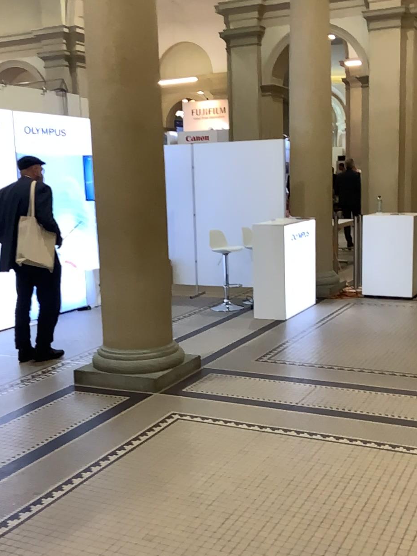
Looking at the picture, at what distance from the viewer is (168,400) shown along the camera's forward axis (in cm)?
481

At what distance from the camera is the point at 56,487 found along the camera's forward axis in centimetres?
360

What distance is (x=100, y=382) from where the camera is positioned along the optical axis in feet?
16.3

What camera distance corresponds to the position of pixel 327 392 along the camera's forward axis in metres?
4.75

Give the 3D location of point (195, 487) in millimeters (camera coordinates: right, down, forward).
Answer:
(-63, 1039, 3542)

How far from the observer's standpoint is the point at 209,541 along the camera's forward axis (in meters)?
3.01

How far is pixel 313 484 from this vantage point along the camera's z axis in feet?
11.6

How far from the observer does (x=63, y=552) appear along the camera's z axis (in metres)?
2.97

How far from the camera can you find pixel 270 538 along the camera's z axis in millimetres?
3020

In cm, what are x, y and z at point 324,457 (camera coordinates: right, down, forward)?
(63, 97, 386)

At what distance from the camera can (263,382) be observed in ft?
16.3
